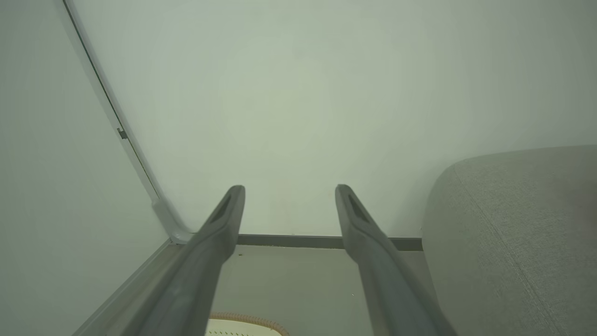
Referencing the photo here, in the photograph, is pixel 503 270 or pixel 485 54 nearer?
pixel 503 270

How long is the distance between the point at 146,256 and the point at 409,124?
92.1cm

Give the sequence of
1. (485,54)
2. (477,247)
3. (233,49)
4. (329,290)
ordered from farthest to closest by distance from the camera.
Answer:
(329,290) > (233,49) > (485,54) > (477,247)

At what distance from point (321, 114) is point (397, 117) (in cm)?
17.5

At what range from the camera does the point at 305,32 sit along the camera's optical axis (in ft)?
1.542

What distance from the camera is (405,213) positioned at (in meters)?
0.627

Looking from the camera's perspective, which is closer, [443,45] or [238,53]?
[443,45]

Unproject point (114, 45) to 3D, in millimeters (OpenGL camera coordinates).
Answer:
(-512, 383, -590)

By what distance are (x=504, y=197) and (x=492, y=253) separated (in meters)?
0.098

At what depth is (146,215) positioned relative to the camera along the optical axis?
0.782 meters

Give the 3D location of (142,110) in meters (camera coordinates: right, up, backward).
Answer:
(-0.482, 0.226, -0.676)

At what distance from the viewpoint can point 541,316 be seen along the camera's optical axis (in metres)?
0.191

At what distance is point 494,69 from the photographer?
1.356 feet

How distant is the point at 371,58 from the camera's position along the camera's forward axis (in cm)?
46.2

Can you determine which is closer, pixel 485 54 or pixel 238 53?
pixel 485 54

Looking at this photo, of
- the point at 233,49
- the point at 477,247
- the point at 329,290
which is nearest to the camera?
the point at 477,247

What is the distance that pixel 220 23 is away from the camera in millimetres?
500

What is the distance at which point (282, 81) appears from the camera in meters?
0.533

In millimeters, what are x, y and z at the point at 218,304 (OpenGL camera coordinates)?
(-237, -355, -652)

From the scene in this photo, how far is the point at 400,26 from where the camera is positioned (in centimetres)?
42.2

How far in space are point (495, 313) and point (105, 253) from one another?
35.71 inches

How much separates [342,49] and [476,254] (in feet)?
1.455

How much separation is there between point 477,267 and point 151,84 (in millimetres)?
838
